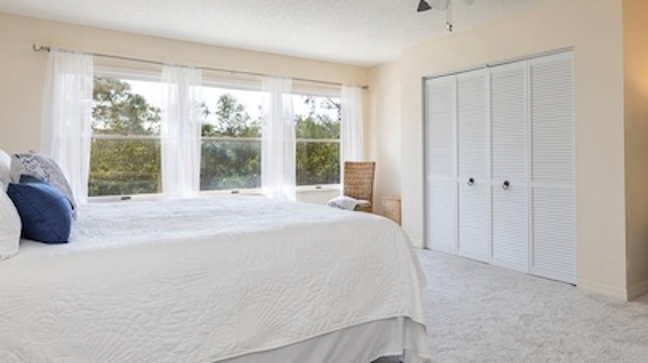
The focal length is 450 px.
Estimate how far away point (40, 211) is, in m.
1.76
